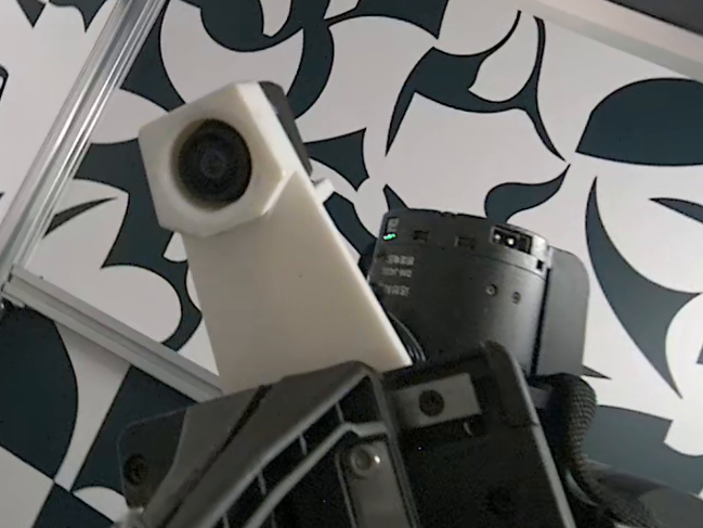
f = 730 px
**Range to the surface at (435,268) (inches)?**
Approximately 10.1 in

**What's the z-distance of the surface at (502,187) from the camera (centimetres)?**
Approximately 81.1 cm

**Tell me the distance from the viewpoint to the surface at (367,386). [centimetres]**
Approximately 16.8 cm

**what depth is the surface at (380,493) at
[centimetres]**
Approximately 16.4 cm

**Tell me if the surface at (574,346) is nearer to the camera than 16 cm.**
No

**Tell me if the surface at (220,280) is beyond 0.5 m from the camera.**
No

